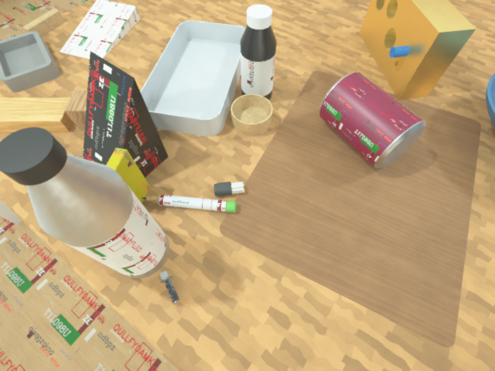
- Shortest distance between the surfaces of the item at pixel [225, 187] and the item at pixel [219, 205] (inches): 0.3
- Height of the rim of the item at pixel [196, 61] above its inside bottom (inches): 1.3
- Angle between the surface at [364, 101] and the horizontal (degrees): 25
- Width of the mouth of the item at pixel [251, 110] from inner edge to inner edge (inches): 2.2
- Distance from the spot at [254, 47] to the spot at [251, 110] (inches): 3.6
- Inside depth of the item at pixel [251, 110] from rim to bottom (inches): 0.9
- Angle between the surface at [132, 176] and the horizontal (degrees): 90
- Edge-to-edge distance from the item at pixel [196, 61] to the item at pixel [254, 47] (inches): 0.4
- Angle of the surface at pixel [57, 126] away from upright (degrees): 0
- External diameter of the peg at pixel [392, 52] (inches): 0.6
